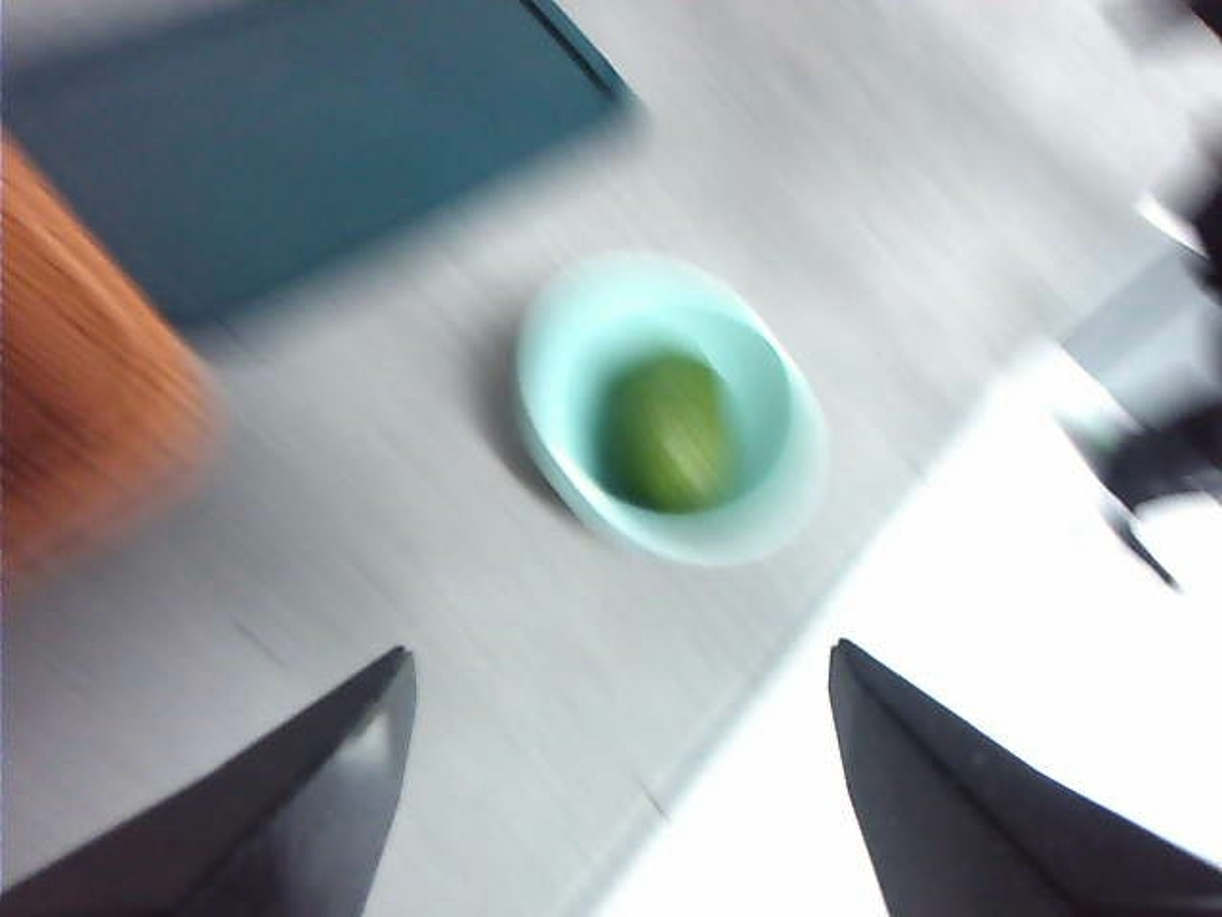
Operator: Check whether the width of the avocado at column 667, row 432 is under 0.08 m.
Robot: yes
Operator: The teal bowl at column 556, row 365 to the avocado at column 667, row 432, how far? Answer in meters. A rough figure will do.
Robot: 0.06 m or so.
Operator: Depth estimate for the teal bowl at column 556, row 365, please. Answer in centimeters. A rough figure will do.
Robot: Its depth is about 36 cm.
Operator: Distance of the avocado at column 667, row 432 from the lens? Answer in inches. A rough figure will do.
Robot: 13 in or so.
